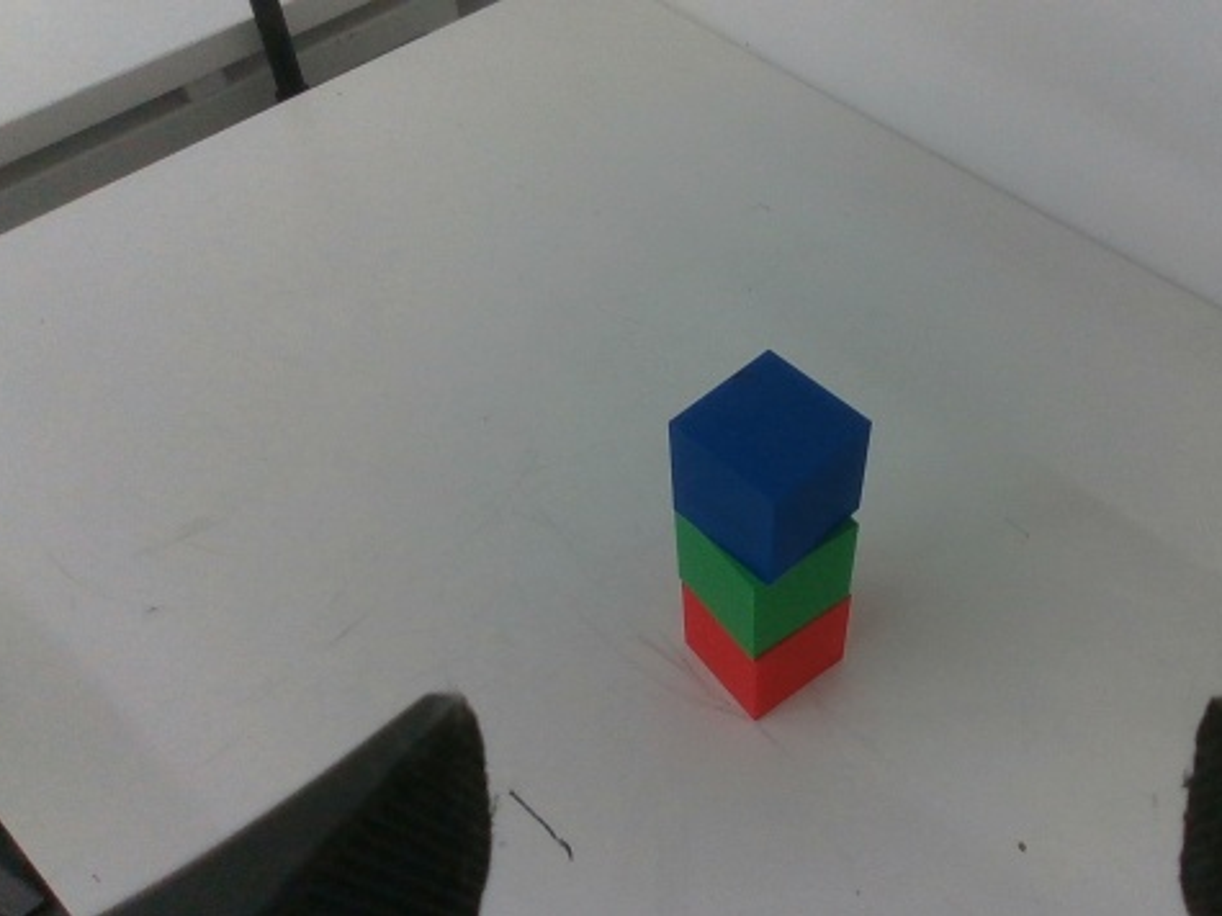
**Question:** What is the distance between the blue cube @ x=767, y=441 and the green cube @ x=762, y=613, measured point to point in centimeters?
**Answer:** Roughly 7.8 cm.

